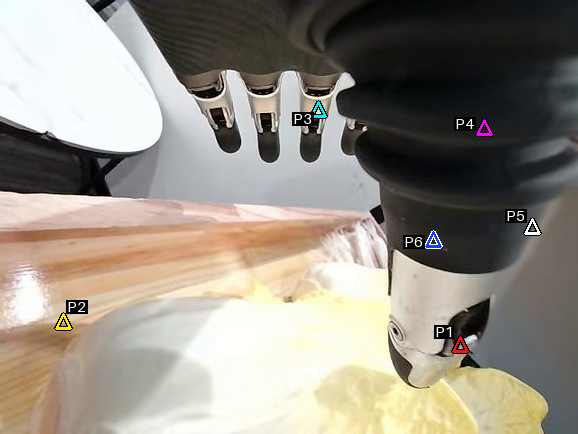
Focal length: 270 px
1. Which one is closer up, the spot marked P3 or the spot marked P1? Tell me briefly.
The spot marked P1, I think.
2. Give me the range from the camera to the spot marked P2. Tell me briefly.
Maybe 0.162 m.
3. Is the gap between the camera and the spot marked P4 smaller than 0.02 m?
No
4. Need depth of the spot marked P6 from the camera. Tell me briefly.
0.074 m.
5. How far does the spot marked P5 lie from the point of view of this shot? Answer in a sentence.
The spot marked P5 sits about 0.068 m away.
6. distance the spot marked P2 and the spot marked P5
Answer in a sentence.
I'd say 0.225 m.
